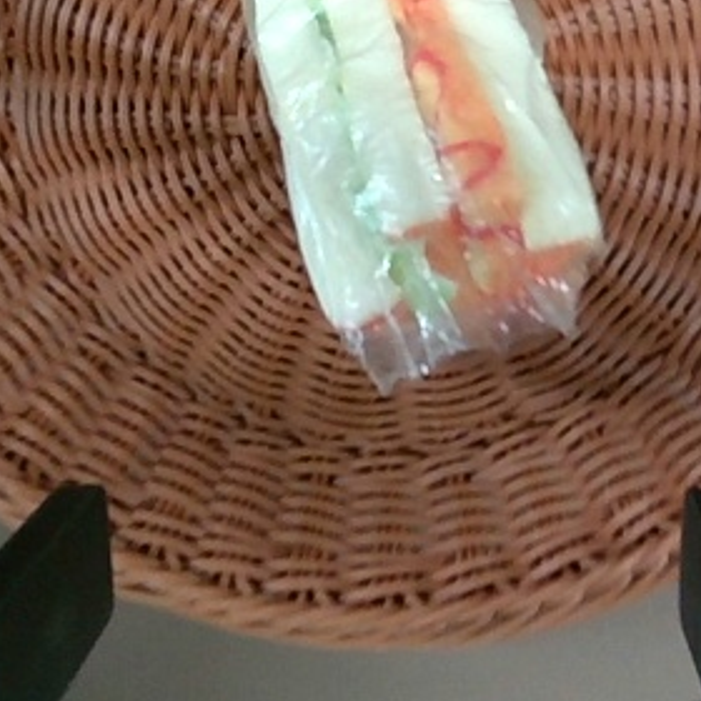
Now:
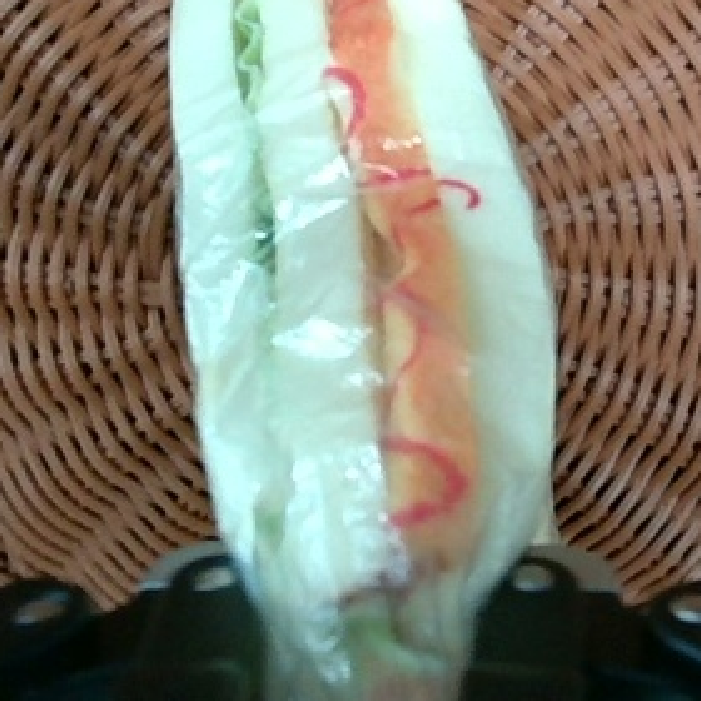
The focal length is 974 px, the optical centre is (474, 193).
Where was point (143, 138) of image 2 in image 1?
[212, 1]
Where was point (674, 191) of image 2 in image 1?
[643, 0]
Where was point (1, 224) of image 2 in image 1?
[110, 82]
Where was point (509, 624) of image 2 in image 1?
on the gripper
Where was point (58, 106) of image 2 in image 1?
out of view
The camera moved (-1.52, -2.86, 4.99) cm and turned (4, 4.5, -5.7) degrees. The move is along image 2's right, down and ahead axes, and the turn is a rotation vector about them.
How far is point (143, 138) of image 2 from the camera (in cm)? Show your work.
Match in image 1: (212, 1)
Lens distortion: small
Without the rotation = (212, 1) rotated by (-4, -4.5, 5.7) degrees = (149, 38)
Shift in y = 38 - 138 = -100 px
Pixels from centre = 38 - 193 = -155 px
Depth = (focal length * move down - pixels from centre * move ahead) / shift = (974 * (-2.86) - (-155) * 4.99) / (-100) = (-2785.64 - (-773.45)) / (-100) = -2012.19 / (-100) = 20.1 cm
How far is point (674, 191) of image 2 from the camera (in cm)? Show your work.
Match in image 1: (643, 0)
Lens distortion: small
Without the rotation = (643, 0) rotated by (-4, -4.5, 5.7) degrees = (578, 85)
Shift in y = 85 - 191 = -106 px
Pixels from centre = 85 - 193 = -108 px
Depth = (focal length * move down - pixels from centre * move ahead) / shift = (974 * (-2.86) - (-108) * 4.99) / (-106) = (-2785.64 - (-538.92)) / (-106) = -2246.72 / (-106) = 21.2 cm
